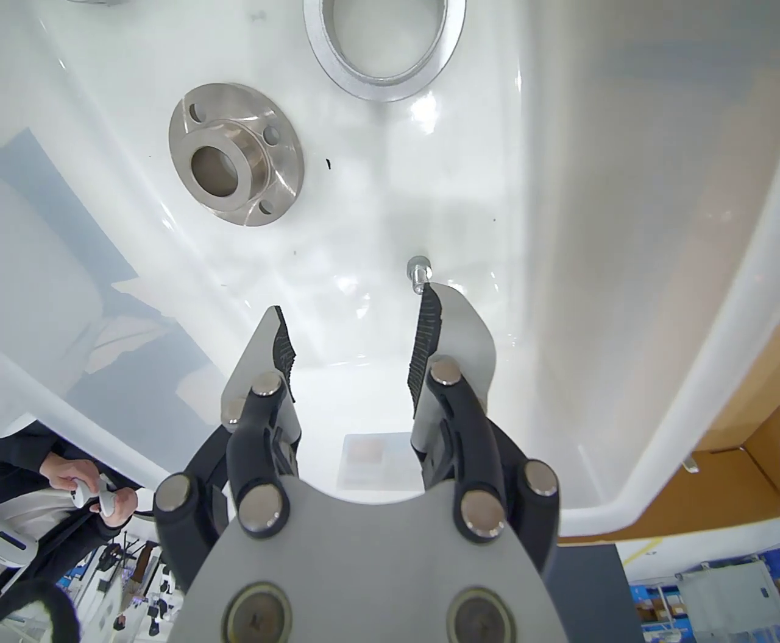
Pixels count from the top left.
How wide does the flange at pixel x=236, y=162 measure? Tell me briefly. 49 millimetres wide.
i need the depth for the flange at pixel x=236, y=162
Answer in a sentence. The depth is 105 millimetres.
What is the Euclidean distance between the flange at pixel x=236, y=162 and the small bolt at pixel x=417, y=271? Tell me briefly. 92 millimetres or so.
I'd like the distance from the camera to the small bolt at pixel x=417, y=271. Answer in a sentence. It's 152 millimetres away.
